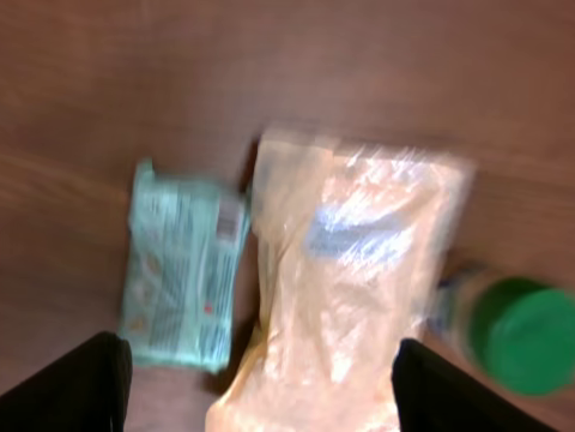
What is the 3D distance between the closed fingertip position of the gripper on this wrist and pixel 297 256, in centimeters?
14.4

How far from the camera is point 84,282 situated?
0.250 m

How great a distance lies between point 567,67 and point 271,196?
251mm

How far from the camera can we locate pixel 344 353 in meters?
0.255

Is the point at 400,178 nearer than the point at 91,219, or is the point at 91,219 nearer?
the point at 91,219

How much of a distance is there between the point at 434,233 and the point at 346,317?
0.083 meters

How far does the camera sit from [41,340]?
24.9 centimetres

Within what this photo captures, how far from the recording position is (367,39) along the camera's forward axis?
268mm

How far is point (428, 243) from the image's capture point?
27.2 centimetres

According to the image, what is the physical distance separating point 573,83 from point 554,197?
0.087 meters

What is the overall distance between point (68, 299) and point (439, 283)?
0.268 metres

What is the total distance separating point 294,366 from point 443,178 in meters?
0.157

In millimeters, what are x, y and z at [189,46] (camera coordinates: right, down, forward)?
(-62, -108, 243)

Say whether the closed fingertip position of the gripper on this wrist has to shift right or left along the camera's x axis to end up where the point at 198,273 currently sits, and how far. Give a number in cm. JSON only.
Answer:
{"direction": "left", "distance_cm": 4.9}

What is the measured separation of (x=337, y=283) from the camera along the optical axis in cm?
26.0

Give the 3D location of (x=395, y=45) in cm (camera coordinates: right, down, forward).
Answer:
(7.4, -11.8, 27.4)

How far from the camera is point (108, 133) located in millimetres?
239

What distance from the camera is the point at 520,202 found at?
0.316 metres

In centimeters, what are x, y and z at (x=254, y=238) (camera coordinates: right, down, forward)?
(-2.3, 1.6, 27.2)

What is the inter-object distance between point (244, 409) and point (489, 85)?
284 mm

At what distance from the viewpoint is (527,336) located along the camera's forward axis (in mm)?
231

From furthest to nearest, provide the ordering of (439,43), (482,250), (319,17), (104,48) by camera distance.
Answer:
(482,250), (439,43), (319,17), (104,48)

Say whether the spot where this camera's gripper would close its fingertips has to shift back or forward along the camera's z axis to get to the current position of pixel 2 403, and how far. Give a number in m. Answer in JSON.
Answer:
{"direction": "back", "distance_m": 0.038}

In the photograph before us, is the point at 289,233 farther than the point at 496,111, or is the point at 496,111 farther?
the point at 496,111

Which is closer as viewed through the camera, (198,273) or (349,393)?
(198,273)

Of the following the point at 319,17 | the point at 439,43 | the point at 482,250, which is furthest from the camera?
the point at 482,250

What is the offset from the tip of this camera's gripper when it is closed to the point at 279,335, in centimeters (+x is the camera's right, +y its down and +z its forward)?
(0.3, 3.8, 13.9)
